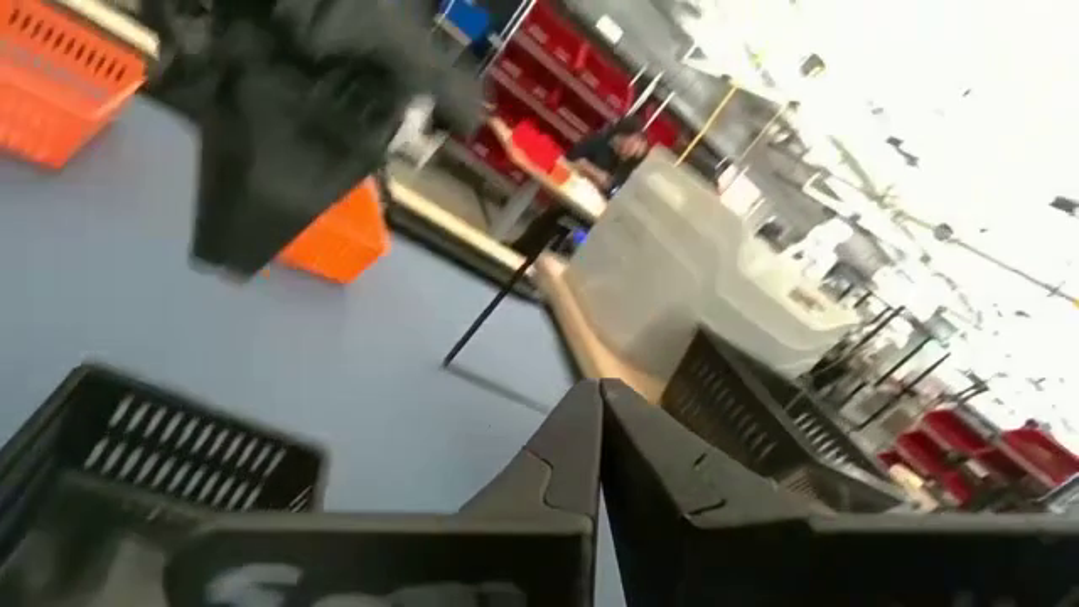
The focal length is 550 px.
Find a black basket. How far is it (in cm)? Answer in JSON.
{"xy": [784, 439], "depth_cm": 28.8}
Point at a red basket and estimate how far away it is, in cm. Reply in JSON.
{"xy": [73, 73], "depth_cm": 44.8}
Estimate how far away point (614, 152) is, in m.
3.391
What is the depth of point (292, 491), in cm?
27.0
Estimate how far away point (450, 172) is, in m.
3.884
